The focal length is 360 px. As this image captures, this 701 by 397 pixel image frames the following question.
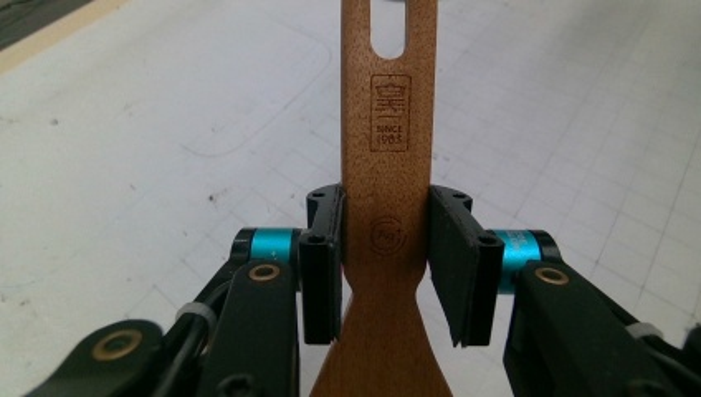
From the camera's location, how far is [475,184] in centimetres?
22.6

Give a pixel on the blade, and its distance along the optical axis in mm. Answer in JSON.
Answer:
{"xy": [389, 248], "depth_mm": 92}

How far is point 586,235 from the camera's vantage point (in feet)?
0.676

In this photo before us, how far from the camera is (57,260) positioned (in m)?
0.213

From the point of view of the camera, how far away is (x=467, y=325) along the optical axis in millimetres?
74

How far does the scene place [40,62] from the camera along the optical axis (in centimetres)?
31.1

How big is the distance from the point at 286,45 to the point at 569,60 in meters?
0.229

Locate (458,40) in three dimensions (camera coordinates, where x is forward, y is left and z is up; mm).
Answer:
(299, -90, 132)

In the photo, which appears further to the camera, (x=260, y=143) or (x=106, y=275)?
(x=260, y=143)

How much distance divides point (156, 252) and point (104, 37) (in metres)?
0.238

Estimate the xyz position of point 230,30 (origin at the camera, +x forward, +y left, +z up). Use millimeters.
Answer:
(321, 108, 151)

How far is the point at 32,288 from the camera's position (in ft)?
0.673

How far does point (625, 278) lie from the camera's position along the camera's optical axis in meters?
0.192

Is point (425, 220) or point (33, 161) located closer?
point (425, 220)

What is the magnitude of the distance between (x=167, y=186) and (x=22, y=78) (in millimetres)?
191

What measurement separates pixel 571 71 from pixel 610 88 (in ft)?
0.098

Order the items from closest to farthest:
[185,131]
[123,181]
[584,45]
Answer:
[123,181], [185,131], [584,45]

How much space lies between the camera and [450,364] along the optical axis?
0.175m
